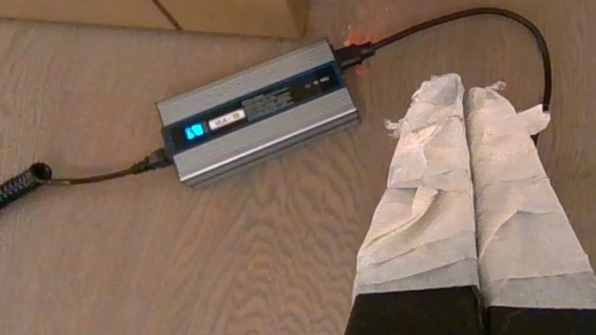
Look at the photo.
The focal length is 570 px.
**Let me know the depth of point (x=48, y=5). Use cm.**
Close to 78.7 cm.

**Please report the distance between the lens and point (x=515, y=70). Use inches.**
Point (x=515, y=70) sits about 29.0 in away.

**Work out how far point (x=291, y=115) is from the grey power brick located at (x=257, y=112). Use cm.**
About 4.2 cm.

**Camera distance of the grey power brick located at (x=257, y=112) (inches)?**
Looks like 28.5 in.

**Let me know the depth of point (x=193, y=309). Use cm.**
Around 74.5 cm.

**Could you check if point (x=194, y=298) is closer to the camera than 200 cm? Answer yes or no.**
Yes.

